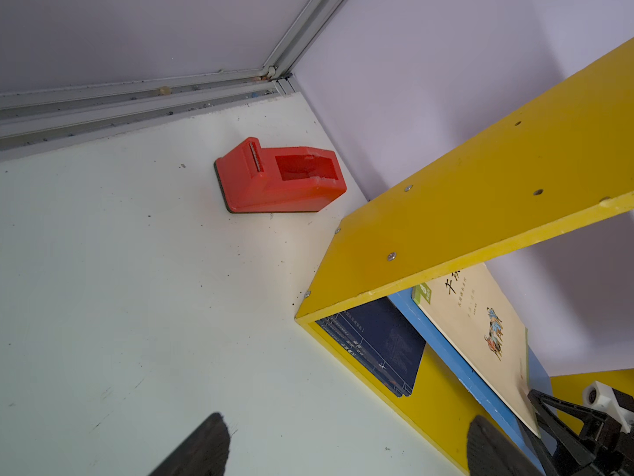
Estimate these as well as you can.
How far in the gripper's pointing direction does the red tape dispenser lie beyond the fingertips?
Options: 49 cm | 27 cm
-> 27 cm
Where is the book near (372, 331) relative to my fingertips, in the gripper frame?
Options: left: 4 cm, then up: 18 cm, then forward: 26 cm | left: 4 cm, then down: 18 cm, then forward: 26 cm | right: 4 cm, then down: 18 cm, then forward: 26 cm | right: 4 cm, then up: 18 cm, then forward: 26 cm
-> right: 4 cm, then down: 18 cm, then forward: 26 cm
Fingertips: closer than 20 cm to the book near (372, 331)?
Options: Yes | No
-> No
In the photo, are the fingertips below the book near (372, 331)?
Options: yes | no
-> yes
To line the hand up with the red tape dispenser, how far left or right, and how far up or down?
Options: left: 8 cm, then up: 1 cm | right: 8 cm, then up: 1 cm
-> left: 8 cm, then up: 1 cm
